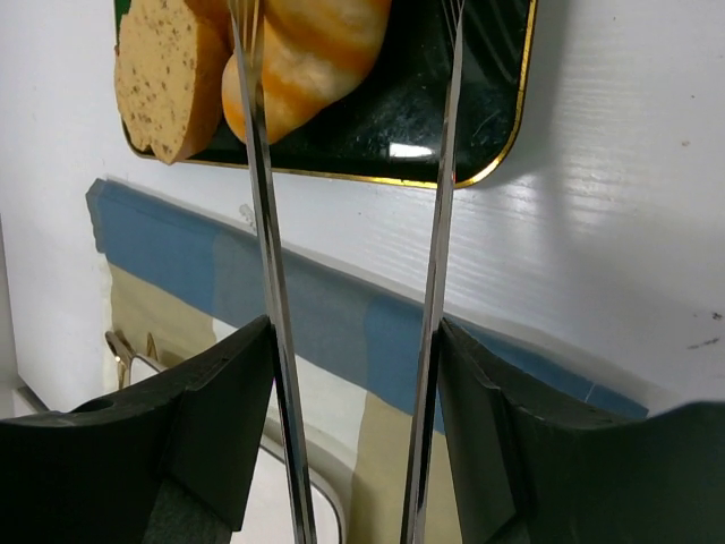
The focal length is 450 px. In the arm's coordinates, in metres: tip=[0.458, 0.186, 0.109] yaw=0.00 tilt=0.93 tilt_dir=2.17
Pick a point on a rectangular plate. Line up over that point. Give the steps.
Rectangular plate: pixel (378, 135)
Going straight down, the gripper lands at: (470, 286)
Gap right in the picture ≈ -0.051 m
Gap up in the picture ≈ 0.076 m
Picture right, in the arm's axes = (cos(yaw), sin(yaw)) = (cos(0.00), sin(0.00)) = (1.000, 0.000)
Picture up, in the arm's axes = (-sin(yaw), cos(yaw)) = (0.000, 1.000)
Move = gap right × picture right + gap up × picture up = -0.051 × (1.000, 0.000) + 0.076 × (0.000, 1.000) = (-0.051, 0.076) m
New position = tip + move = (0.458, 0.186) + (-0.051, 0.076) = (0.407, 0.262) m
Length of the move = √((-0.051)² + 0.076²) = 0.092 m
Lined up before the move (within 0.02 m)? 0.092 ≥ 0.02, so no
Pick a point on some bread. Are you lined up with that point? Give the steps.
Bread: pixel (323, 44)
Going straight down, the gripper lands at: (470, 286)
Gap right in the picture ≈ -0.050 m
Gap up in the picture ≈ 0.110 m
Picture right, in the arm's axes = (cos(yaw), sin(yaw)) = (cos(0.00), sin(0.00)) = (1.000, 0.000)
Picture up, in the arm's axes = (-sin(yaw), cos(yaw)) = (0.000, 1.000)
Move = gap right × picture right + gap up × picture up = -0.050 × (1.000, 0.000) + 0.110 × (0.000, 1.000) = (-0.050, 0.110) m
New position = tip + move = (0.458, 0.186) + (-0.050, 0.110) = (0.408, 0.296) m
Length of the move = √((-0.050)² + 0.110²) = 0.121 m
Lined up (within 0.02 m)? 0.121 ≥ 0.02, so no
